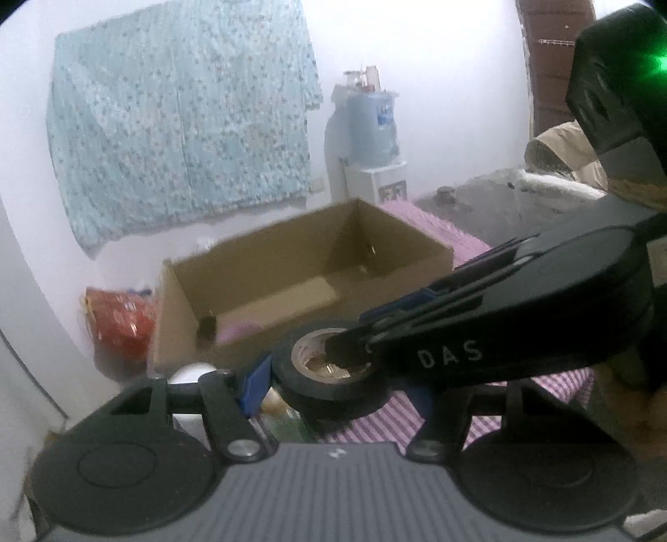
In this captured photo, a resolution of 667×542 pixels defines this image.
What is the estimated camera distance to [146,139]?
3.412 feet

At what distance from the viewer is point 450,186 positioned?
199.9 centimetres

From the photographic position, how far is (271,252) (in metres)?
0.460

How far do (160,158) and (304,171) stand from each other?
0.718 m

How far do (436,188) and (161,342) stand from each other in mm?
1985

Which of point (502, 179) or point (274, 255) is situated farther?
point (502, 179)

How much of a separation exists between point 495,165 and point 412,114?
0.988 metres

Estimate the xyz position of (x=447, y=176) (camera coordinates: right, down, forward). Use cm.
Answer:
(74.6, -74.4, 195.2)

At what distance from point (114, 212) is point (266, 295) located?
1127 millimetres

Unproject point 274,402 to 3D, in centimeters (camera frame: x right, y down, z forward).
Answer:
(-5.5, 10.1, 25.1)

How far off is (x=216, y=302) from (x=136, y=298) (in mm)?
797

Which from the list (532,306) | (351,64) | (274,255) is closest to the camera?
(532,306)

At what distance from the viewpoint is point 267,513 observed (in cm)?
4.2

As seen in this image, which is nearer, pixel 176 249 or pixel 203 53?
pixel 203 53

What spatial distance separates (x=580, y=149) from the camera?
1.878 feet

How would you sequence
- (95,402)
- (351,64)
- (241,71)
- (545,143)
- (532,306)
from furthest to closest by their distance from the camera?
(351,64) → (241,71) → (95,402) → (545,143) → (532,306)

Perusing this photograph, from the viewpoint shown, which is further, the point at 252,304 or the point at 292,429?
the point at 252,304

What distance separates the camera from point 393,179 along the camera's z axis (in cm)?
151.7

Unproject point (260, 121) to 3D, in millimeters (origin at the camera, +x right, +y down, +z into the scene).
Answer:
(-367, -769, 1289)

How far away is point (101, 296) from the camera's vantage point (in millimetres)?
905

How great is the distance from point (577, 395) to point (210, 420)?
0.395m

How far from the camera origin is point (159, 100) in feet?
3.242

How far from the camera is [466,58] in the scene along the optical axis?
62.61 inches
